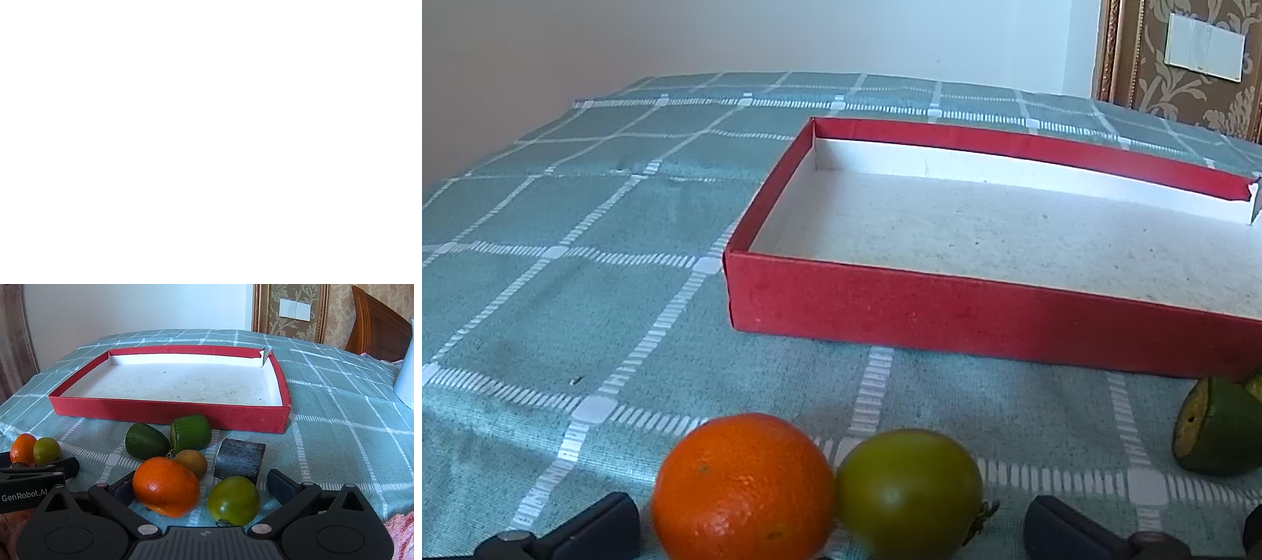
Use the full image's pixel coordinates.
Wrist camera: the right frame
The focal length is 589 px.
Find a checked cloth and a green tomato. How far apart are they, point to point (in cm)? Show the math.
Checked cloth: at (495, 304), depth ≈ 24.0 cm
Green tomato: at (909, 498), depth ≈ 12.8 cm
Gap in the image plane ≈ 18.3 cm
Depth gap = 24.0 − 12.8 = 11.2 cm
Total distance = √(gap in the image plane² + depth gap²) = √(18.3² + 11.2²) = 21.5 cm
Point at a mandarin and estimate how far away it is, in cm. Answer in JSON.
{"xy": [744, 500], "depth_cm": 12.0}
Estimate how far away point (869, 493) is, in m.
0.130
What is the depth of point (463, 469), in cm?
16.3
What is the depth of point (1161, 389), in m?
0.198
